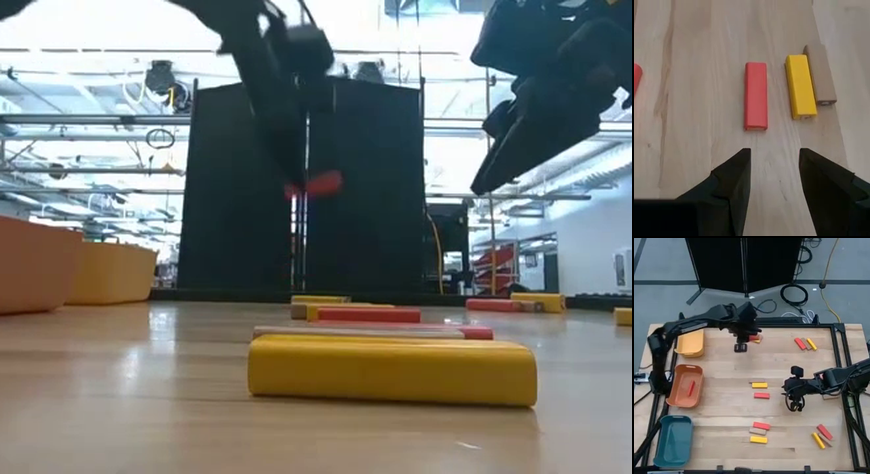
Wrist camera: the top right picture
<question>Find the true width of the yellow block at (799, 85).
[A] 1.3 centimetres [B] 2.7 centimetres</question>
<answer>[B]</answer>
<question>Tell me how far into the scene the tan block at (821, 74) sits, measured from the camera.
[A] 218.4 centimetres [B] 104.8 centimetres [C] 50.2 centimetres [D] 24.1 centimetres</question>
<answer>[D]</answer>
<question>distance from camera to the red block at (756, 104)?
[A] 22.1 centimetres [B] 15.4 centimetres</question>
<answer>[A]</answer>
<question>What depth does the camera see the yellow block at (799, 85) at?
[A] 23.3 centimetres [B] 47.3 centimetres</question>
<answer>[A]</answer>
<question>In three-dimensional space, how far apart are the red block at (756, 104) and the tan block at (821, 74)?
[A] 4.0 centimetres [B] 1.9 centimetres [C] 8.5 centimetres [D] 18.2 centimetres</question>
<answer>[C]</answer>
